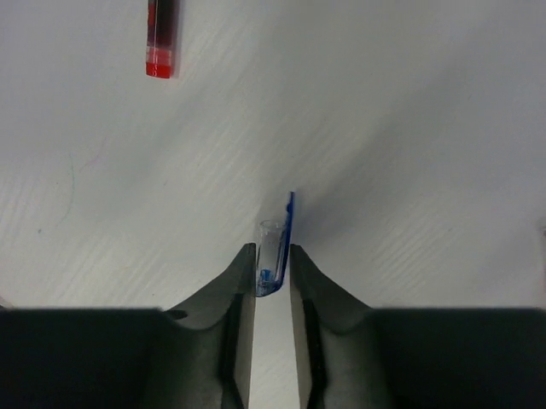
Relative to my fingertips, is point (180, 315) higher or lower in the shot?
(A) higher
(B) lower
(B)
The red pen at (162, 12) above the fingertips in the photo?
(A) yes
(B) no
(A)
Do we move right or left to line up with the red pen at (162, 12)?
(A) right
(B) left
(B)
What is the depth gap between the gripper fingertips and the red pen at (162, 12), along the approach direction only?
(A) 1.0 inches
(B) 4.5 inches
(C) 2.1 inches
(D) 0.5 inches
(C)
